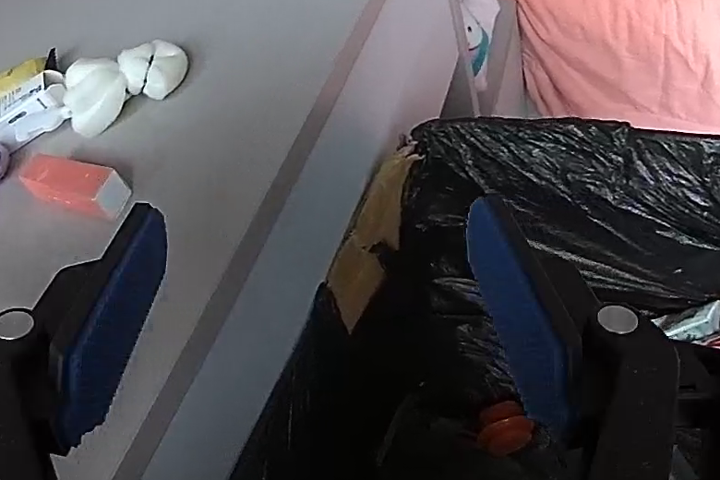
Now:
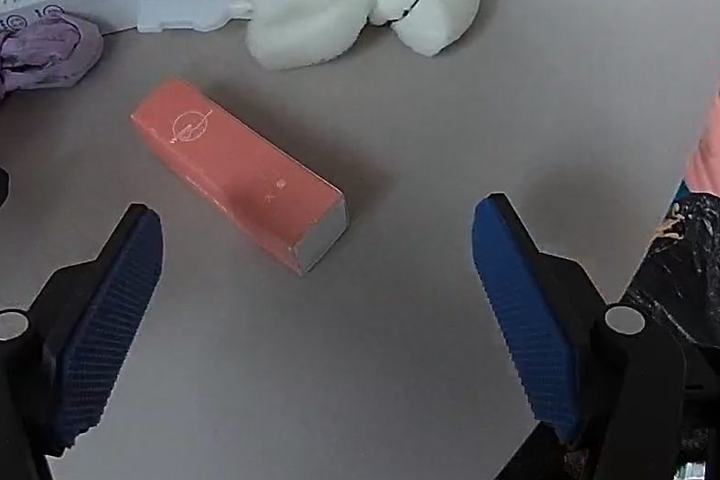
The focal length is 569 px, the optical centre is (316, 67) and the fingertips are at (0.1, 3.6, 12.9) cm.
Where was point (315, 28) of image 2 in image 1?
[97, 107]
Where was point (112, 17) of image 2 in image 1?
[6, 139]
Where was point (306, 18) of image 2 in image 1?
[93, 104]
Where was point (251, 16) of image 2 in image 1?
[71, 114]
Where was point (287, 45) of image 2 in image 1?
[87, 121]
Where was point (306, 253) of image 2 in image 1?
[112, 207]
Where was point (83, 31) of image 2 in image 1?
out of view
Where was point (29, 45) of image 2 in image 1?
out of view
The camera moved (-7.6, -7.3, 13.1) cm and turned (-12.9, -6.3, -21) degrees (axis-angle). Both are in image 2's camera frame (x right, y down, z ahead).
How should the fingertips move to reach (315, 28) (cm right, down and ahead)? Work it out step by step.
In image 1: (97, 107)
Lens distortion: too large to triangulate
Depth by eye ≈ 17.6 cm
Right of the camera = (x - centre x) · depth / focal length = (315 - 316) · 17.6 / 569 = 0.0 cm
Down from the camera = (y - centre y) · depth / focal length = (28 - 67) · 17.6 / 569 = -1.2 cm
From the fingertips = (right, down, depth) - fingertips = (0.0, -1.2, 17.6) - (0.1, 3.6, 12.9) = (-0.1, -4.8, 4.7) cm
Between the fingers? no
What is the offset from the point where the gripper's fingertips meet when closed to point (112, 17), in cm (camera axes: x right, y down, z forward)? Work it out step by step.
In image 1: (6, 139)
Lens distortion: large, but it has little effect on this depth
Corrected for the turn = (6, 139) rotated by (12.9, 6.3, 21) degrees = (95, -88)
Parallax in y = -88 - 17 = -105 px
Pixels from centre = -88 - 67 = -155 px
Depth = (focal length · move down - pixels from centre · move ahead) / parallax = (569 · (-7.3) - (-155) · 13.1) / (-105) = (-4153.7 - (-2030.5)) / (-105) = -2123.2 / (-105) = 20.2 cm
Right of the camera ≈ -7.6 cm
Down from the camera ≈ -1.9 cm
From the fingertips = (right, down, depth) - fingertips = (-7.6, -1.9, 20.2) - (0.1, 3.6, 12.9) = (-7.7, -5.5, 7.3) cm
Between the fingers? no
